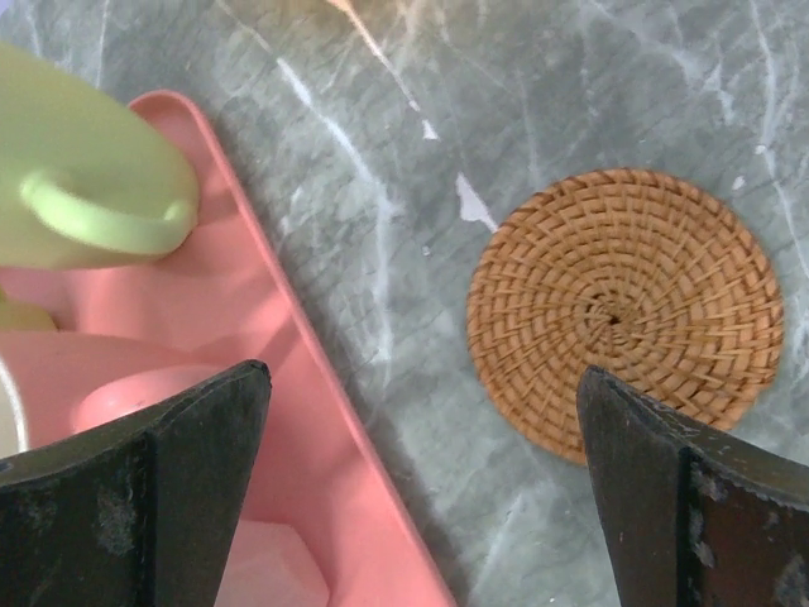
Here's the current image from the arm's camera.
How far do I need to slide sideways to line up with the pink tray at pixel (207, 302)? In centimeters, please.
Left 10.7 cm
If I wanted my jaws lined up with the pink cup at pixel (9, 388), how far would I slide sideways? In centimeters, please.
Left 11.6 cm
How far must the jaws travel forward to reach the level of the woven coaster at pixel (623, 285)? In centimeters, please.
Around 4.9 cm
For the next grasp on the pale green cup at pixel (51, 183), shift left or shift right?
Left
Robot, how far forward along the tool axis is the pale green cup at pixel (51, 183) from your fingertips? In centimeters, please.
Around 6.2 cm
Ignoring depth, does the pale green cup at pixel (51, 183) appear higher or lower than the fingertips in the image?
Higher
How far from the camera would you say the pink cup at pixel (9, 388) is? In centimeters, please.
Around 15.2 cm
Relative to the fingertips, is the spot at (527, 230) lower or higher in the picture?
Higher
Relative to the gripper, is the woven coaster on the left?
No
